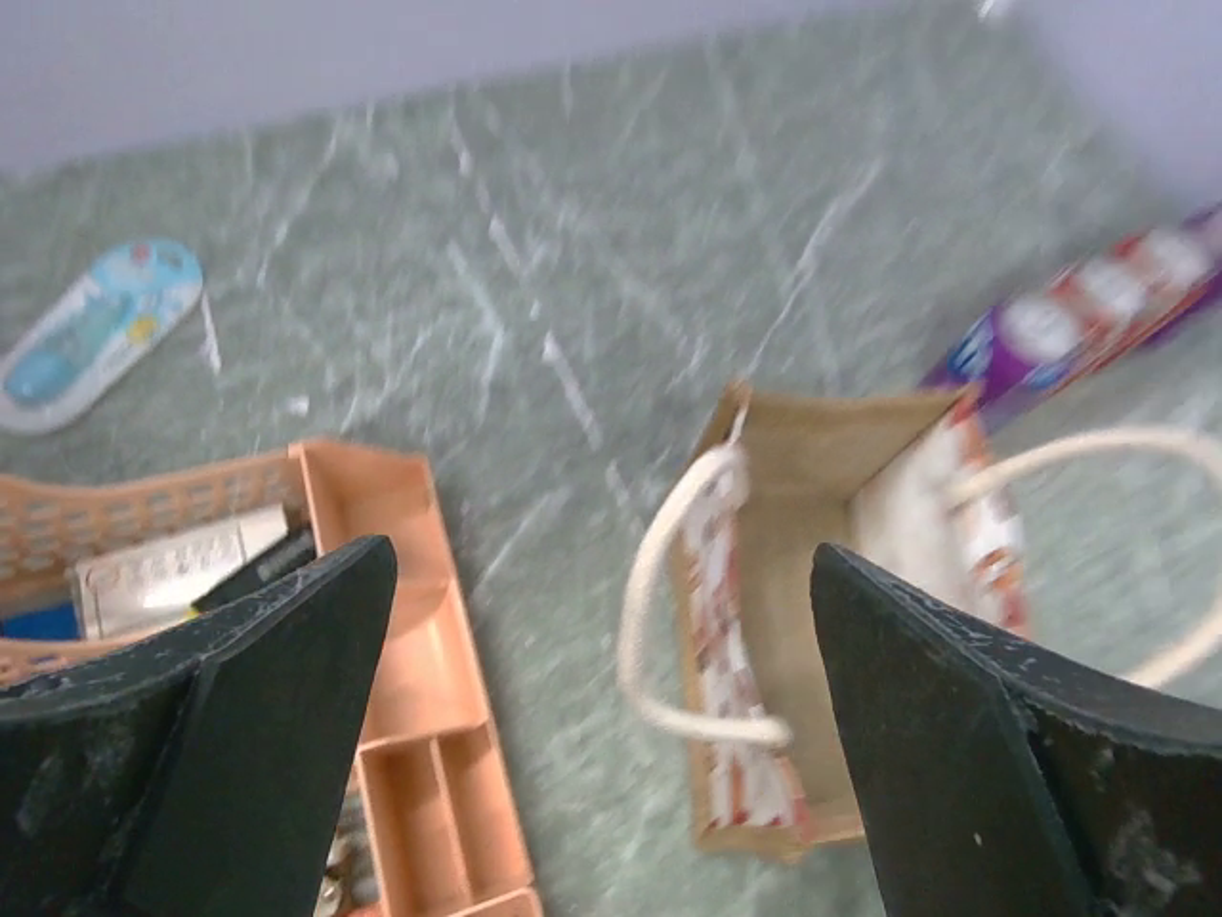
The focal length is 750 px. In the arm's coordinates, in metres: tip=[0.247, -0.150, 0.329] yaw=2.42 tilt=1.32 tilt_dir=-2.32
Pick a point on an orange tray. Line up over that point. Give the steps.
Orange tray: at (447, 845)
Going straight down, the gripper lands at: (547, 733)
Gap right in the image ~ -0.051 m
Gap up in the image ~ -0.060 m
Image right, in the arm's axes = (cos(yaw), sin(yaw)) = (cos(2.42), sin(2.42)) = (-0.751, 0.661)
Image up, in the arm's axes = (-sin(yaw), cos(yaw)) = (-0.661, -0.751)
Move = gap right * image right + gap up * image up = -0.051 * (-0.751, 0.661) + (-0.060) * (-0.661, -0.751) = (0.078, 0.011) m
Goal = tip + move = (0.247, -0.150) + (0.078, 0.011) = (0.325, -0.139) m
Length of the move = sqrt(0.078**2 + 0.011**2) = 0.079 m
Lined up to begin with (within 0.02 m)? 0.079 >= 0.02, so no
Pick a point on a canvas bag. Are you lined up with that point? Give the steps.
Canvas bag: at (892, 478)
Going straight down, the gripper lands at: (547, 733)
Gap right in the image ~ 0.197 m
Gap up in the image ~ 0.141 m
Image right, in the arm's axes = (cos(yaw), sin(yaw)) = (cos(2.42), sin(2.42)) = (-0.751, 0.661)
Image up, in the arm's axes = (-sin(yaw), cos(yaw)) = (-0.661, -0.751)
Move = gap right * image right + gap up * image up = 0.197 * (-0.751, 0.661) + 0.141 * (-0.661, -0.751) = (-0.241, 0.024) m
Goal = tip + move = (0.247, -0.150) + (-0.241, 0.024) = (0.006, -0.126) m
Length of the move = sqrt((-0.241)**2 + 0.024**2) = 0.242 m
Lined up (within 0.02 m)? 0.242 >= 0.02, so no
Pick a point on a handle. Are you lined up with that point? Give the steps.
Handle: at (722, 459)
Going straight down, the gripper lands at: (547, 733)
Gap right in the image ~ 0.056 m
Gap up in the image ~ 0.083 m
Image right, in the arm's axes = (cos(yaw), sin(yaw)) = (cos(2.42), sin(2.42)) = (-0.751, 0.661)
Image up, in the arm's axes = (-sin(yaw), cos(yaw)) = (-0.661, -0.751)
Move = gap right * image right + gap up * image up = 0.056 * (-0.751, 0.661) + 0.083 * (-0.661, -0.751) = (-0.097, -0.025) m
Goal = tip + move = (0.247, -0.150) + (-0.097, -0.025) = (0.150, -0.175) m
Length of the move = sqrt((-0.097)**2 + (-0.025)**2) = 0.100 m
Lined up (within 0.02 m)? 0.100 >= 0.02, so no
